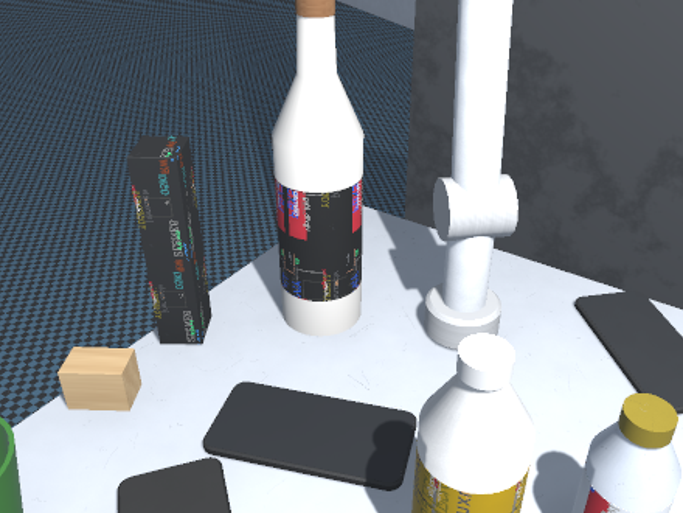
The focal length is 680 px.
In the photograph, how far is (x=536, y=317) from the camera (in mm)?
660

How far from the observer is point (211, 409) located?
0.566 meters

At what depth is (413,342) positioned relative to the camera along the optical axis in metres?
0.631

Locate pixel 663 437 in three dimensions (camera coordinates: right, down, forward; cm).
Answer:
(17.7, 9.9, 36.7)

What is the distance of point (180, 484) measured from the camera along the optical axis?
1.627 feet

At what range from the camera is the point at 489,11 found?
489 mm

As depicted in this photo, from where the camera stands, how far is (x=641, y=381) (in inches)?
22.52

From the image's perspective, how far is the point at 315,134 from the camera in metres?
0.536

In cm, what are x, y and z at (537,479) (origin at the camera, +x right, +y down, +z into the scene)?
(14.5, 16.4, 50.1)

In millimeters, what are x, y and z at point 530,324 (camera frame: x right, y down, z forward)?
(182, 65, 652)

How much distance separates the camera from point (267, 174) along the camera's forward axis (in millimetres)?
2460

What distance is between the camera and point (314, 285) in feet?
1.999
